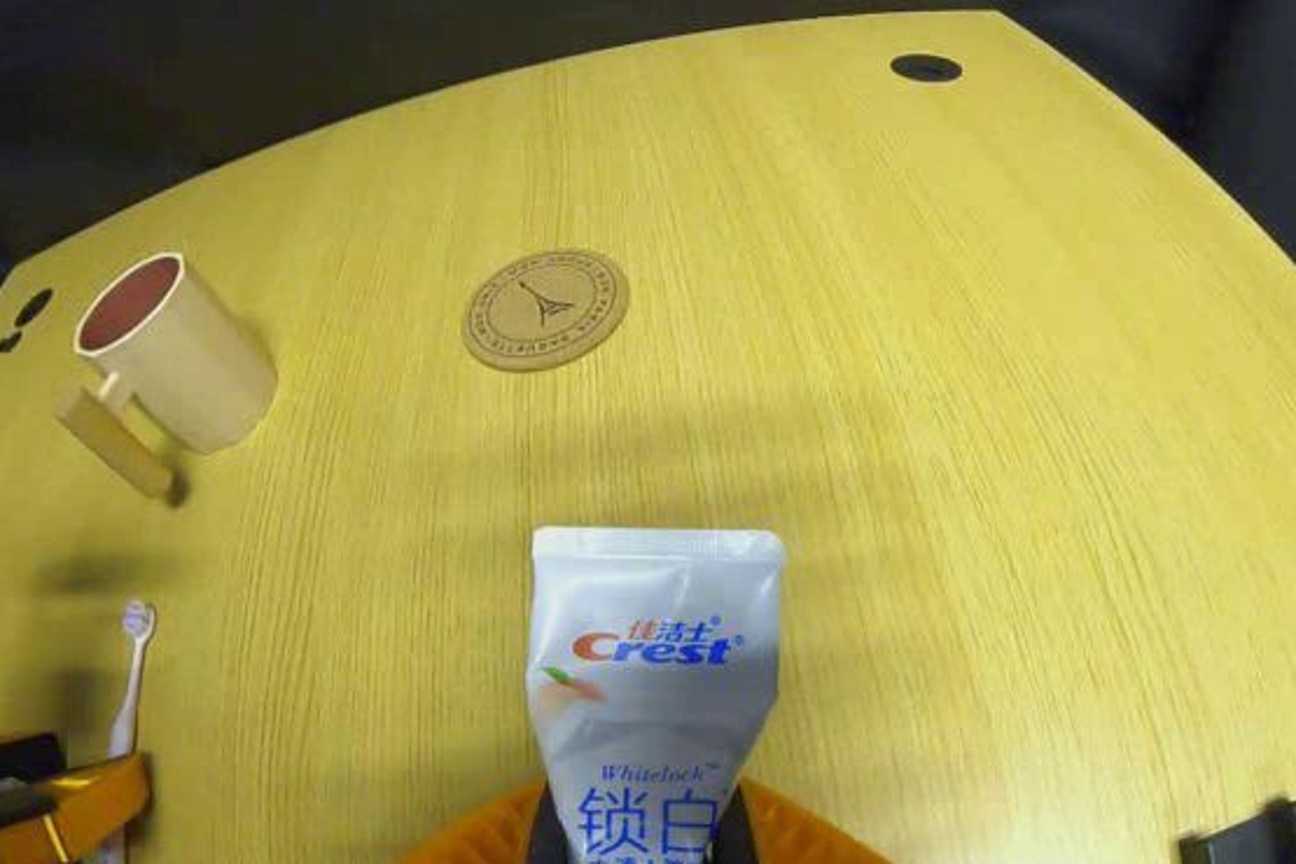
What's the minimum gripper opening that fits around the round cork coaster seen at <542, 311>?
9.1cm.

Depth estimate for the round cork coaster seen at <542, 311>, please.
39.5cm.

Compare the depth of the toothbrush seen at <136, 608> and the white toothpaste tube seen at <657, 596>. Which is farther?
The toothbrush.

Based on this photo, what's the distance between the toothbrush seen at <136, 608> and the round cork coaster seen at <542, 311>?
28.5cm.

